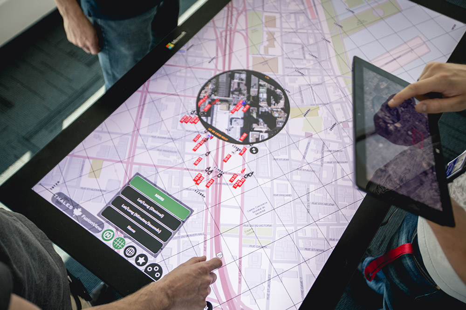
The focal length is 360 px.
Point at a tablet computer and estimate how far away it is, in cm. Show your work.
Position in the image: (397, 147)
Endpoints: (355, 56), (432, 221)
Apparent size = sqrt((432 - 355)^2 + (221 - 56)^2) = 182 px
True size: about 31.0 cm
Depth = focal length * true size / apparent size = 360 * 31.0 / 182 = 61.3 cm
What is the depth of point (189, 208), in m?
0.62
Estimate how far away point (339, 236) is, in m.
0.61
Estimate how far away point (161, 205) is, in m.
0.61
